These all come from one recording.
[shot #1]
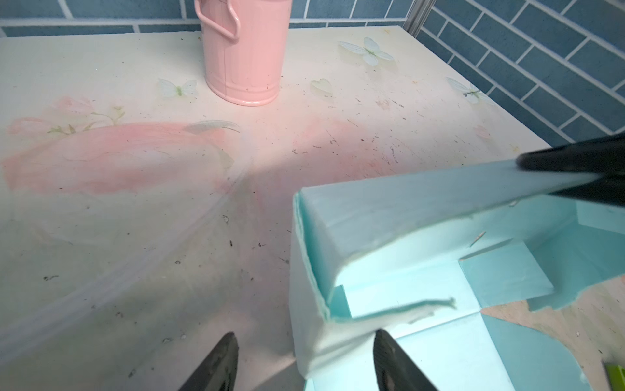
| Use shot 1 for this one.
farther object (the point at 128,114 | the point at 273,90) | The point at 273,90 |
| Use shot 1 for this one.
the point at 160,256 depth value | 6.5 inches |
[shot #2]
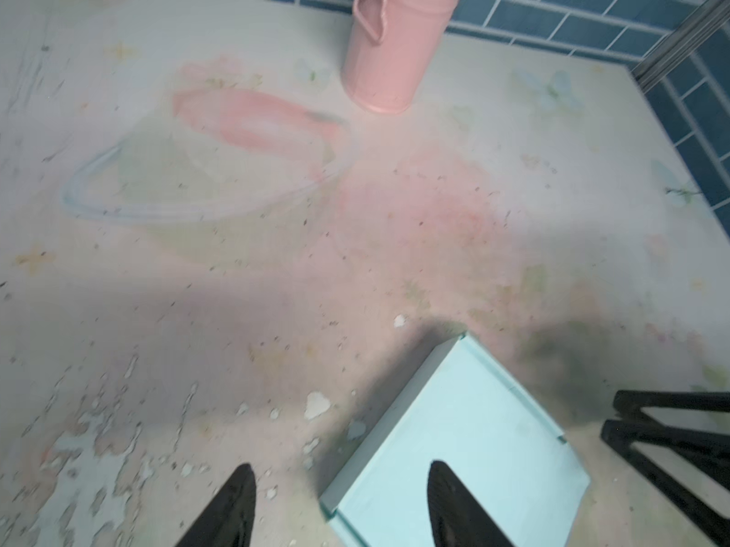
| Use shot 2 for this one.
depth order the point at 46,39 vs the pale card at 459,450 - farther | The point at 46,39 |
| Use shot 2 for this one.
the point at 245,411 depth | 8.4 inches |
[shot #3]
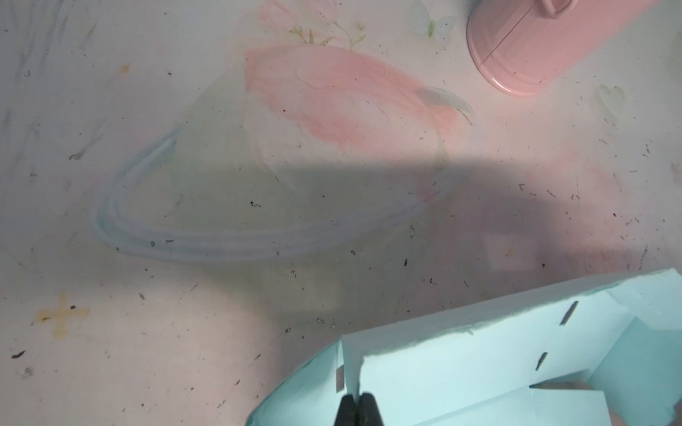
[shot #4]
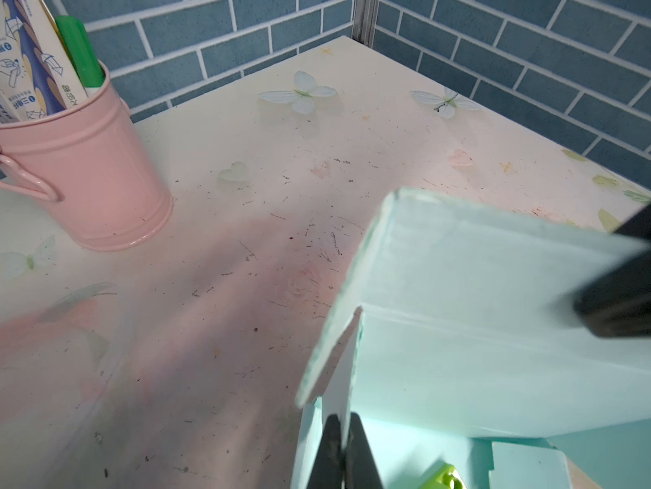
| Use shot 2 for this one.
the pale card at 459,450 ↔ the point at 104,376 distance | 9.8 inches |
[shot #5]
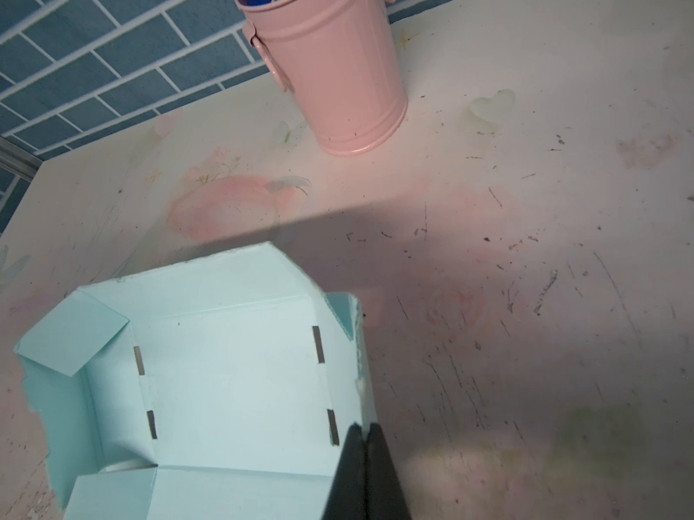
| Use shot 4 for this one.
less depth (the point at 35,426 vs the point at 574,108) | The point at 35,426 |
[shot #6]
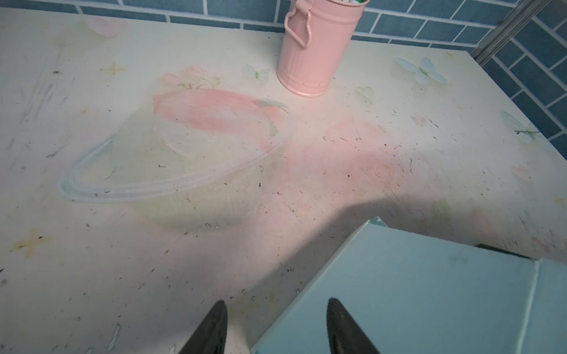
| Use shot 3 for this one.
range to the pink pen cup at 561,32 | 8.1 inches |
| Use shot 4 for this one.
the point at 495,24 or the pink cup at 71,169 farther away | The point at 495,24 |
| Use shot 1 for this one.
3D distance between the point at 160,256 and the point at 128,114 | 6.1 inches |
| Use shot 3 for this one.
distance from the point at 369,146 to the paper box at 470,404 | 6.9 inches |
